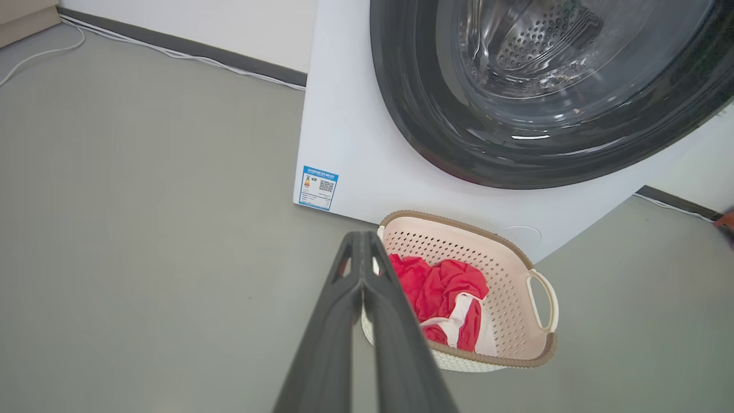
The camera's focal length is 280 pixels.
Operator: Is the handle lost if only the right half of the frame is kept?
Robot: no
Operator: Which way, left or right, should you tell someone standing in front of the camera and facing it to turn so the handle is straight ahead?
Robot: left
